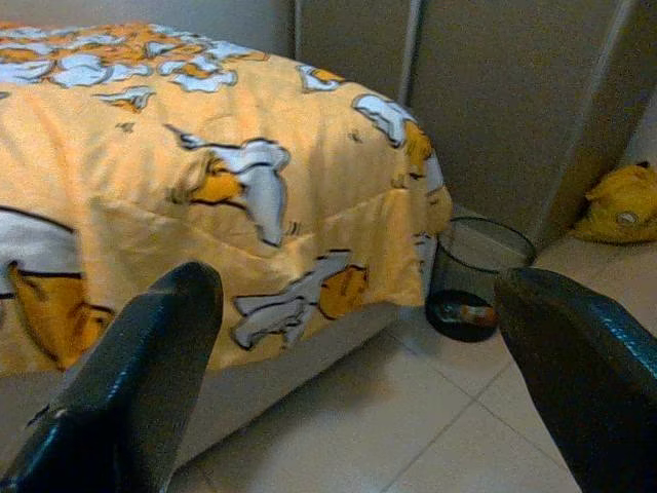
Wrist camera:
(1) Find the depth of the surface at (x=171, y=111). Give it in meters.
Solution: 0.587
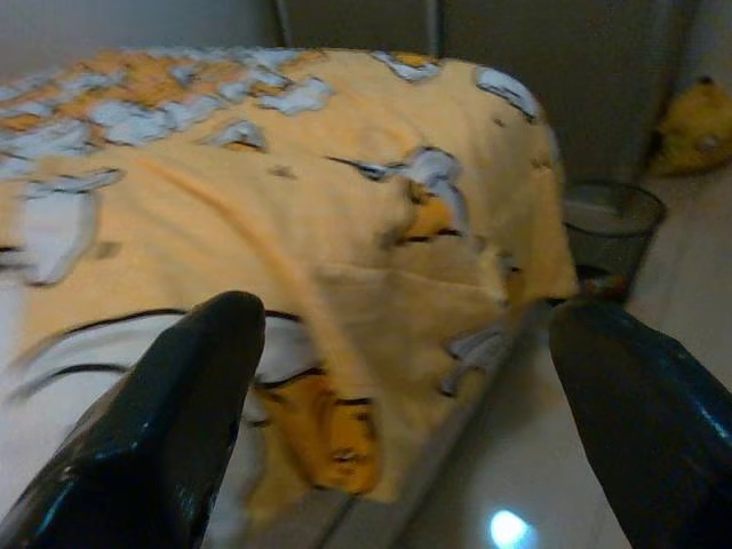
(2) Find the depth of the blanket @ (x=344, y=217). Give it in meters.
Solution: 0.403
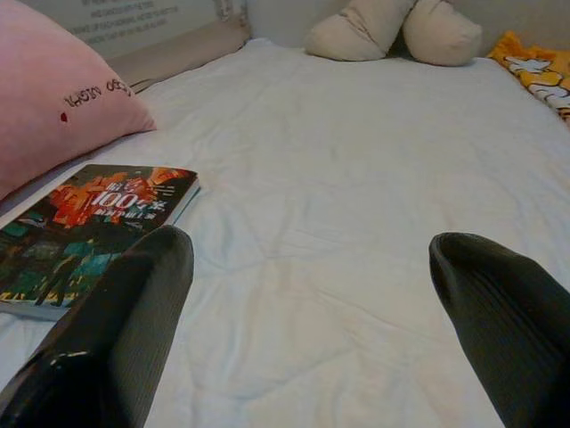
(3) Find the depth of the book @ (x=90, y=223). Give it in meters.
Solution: 0.361
